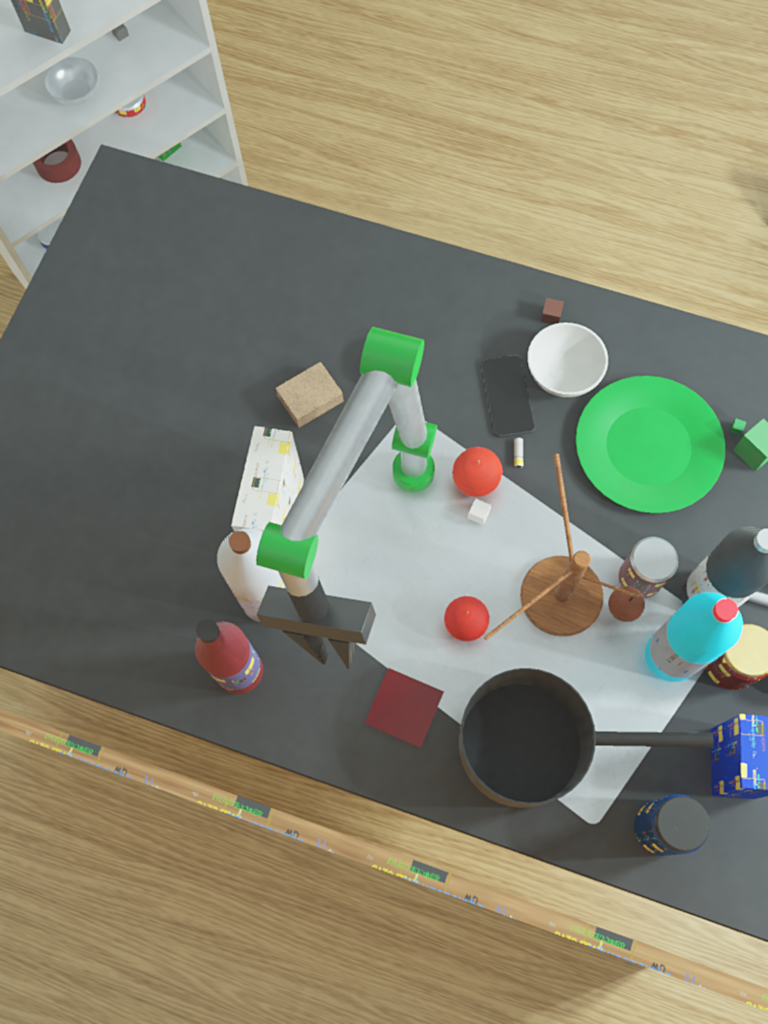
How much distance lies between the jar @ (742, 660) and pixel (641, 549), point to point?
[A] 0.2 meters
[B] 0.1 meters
A

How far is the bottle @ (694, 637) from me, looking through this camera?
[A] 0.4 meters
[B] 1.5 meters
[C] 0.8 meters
B

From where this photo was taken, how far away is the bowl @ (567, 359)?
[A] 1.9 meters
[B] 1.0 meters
A

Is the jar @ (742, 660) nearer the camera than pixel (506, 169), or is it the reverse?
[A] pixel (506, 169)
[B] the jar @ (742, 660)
B

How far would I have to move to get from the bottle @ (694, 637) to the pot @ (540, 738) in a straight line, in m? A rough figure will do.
0.3 meters.

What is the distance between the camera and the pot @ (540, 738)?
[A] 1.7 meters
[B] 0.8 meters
A

